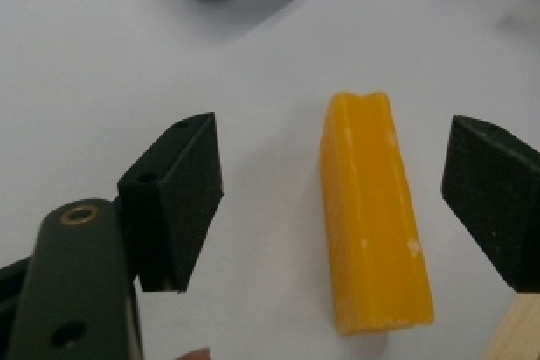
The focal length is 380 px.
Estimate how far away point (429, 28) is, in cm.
31.2
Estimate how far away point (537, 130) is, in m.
0.274
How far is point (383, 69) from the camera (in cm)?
28.6
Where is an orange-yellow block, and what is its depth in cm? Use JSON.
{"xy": [383, 303], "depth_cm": 15.1}
